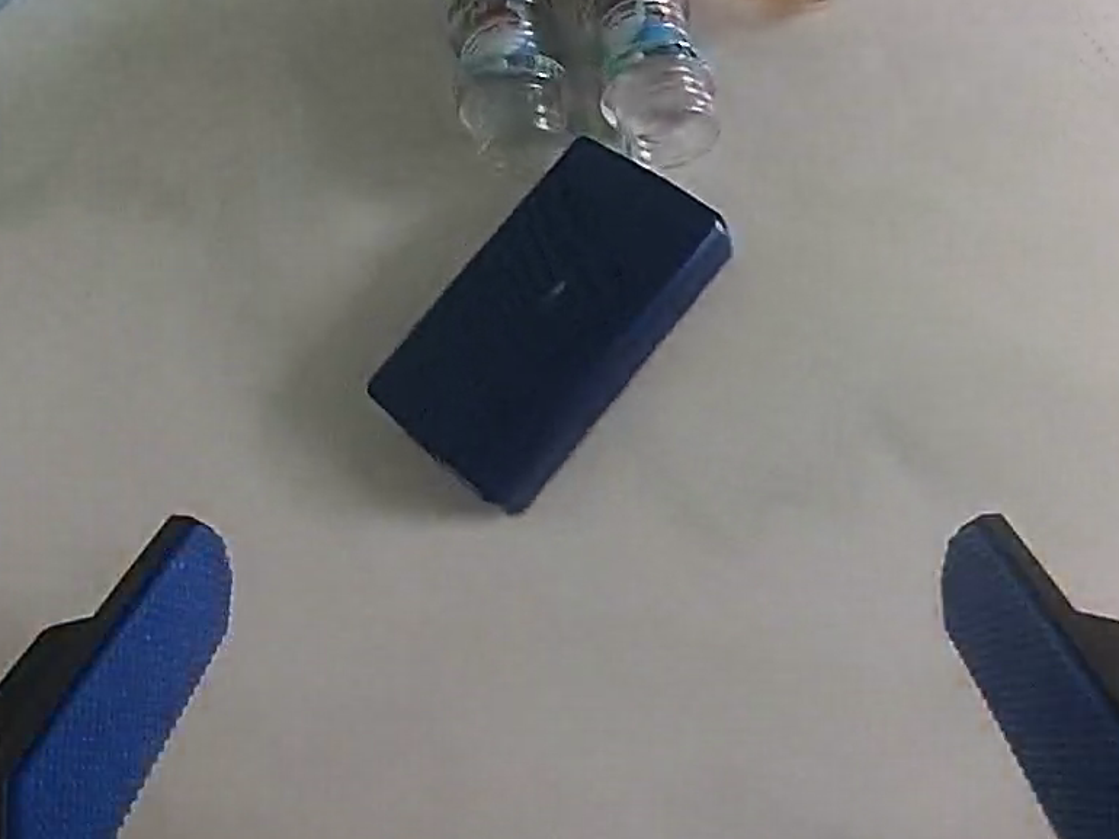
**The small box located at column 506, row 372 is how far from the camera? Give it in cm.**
21.7 cm

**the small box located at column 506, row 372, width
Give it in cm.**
5.0 cm

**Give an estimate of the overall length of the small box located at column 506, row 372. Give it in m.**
0.090 m

